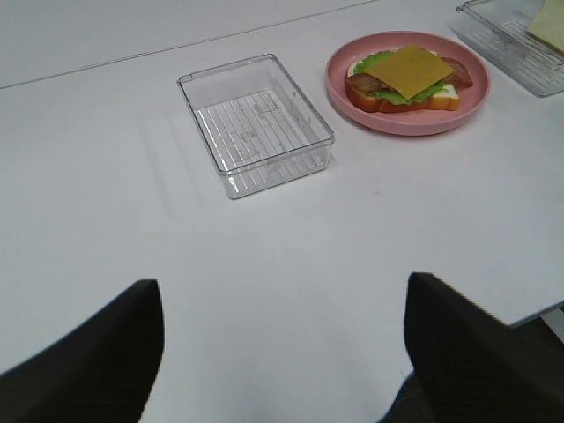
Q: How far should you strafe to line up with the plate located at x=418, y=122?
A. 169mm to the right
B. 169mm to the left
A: A. 169mm to the right
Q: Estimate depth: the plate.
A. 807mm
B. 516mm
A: B. 516mm
